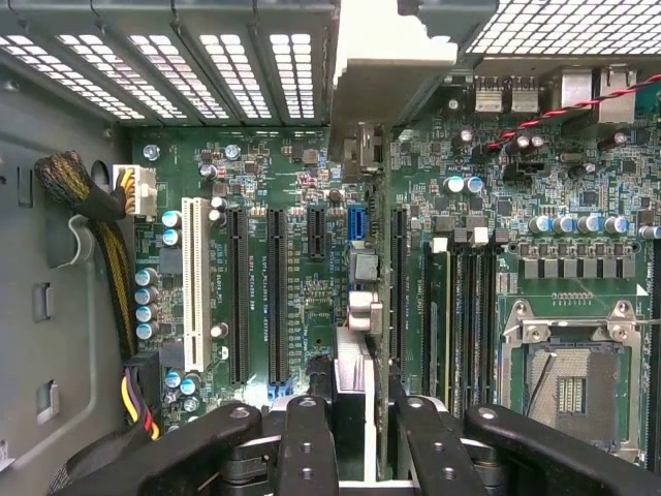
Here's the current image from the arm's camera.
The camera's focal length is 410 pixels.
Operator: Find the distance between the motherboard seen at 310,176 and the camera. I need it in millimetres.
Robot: 211 millimetres
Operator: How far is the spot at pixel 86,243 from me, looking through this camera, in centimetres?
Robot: 16.7 centimetres
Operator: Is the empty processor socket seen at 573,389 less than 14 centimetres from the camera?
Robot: No
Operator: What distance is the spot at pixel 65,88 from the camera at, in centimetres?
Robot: 15.2 centimetres
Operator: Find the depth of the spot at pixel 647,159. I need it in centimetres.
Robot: 21.4 centimetres
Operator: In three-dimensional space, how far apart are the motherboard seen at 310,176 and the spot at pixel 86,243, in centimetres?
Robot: 10.7 centimetres
